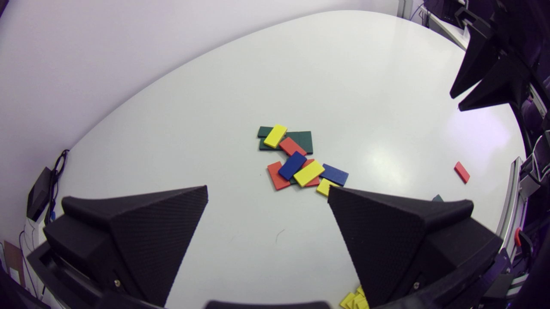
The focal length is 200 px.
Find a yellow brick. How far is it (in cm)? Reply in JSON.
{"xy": [276, 135], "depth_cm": 31.5}
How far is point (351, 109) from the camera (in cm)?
34.0
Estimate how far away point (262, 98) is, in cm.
39.1
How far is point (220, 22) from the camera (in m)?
0.535
